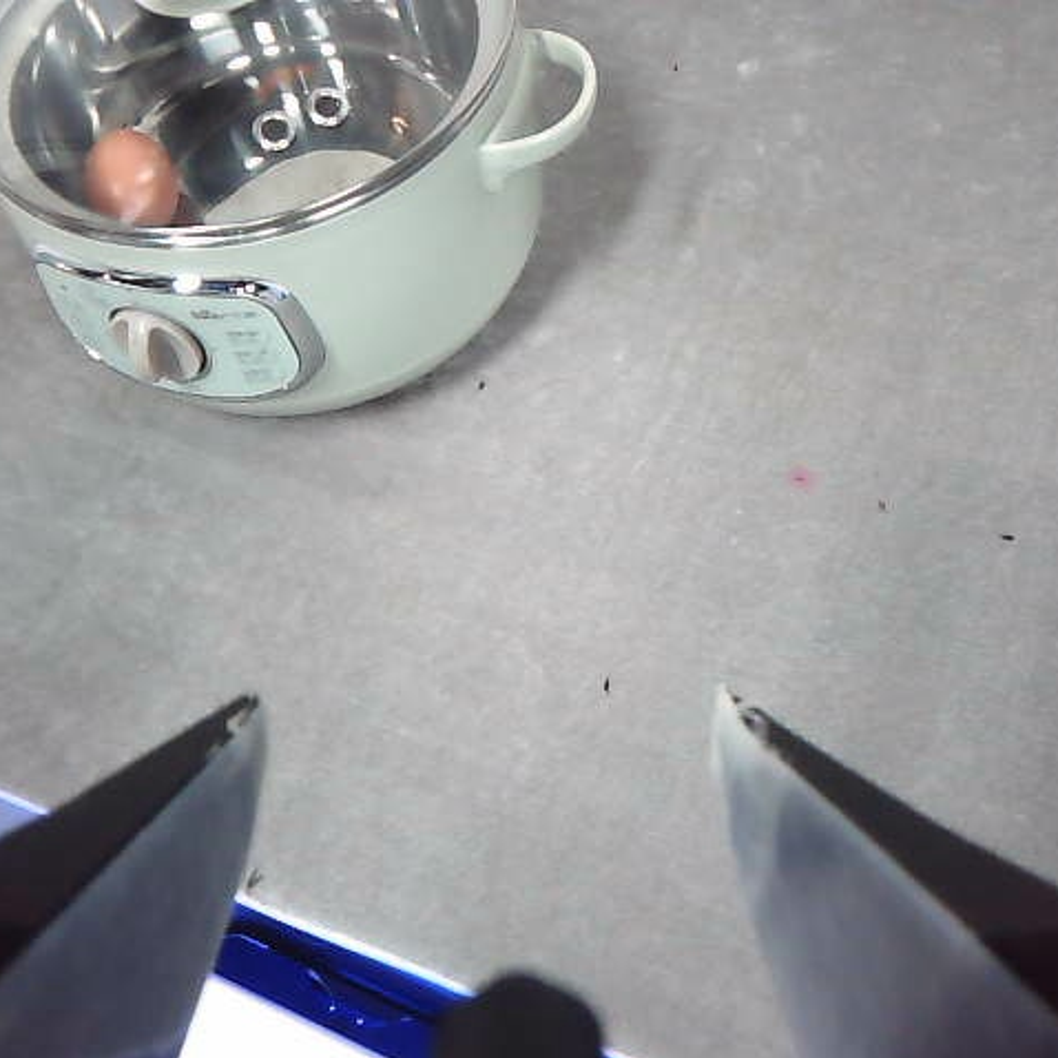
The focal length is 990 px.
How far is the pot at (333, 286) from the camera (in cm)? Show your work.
Physical size ≈ 22.3 cm
Edge pixels: (5, 209), (538, 209)
Apparent size = 538 - 5 = 533 px
Depth = focal length * physical size / apparent size = 990 * 22.3 / 533 = 41.4 cm
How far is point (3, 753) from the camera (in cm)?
42.7
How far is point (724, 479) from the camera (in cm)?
45.7
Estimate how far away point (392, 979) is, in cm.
37.7
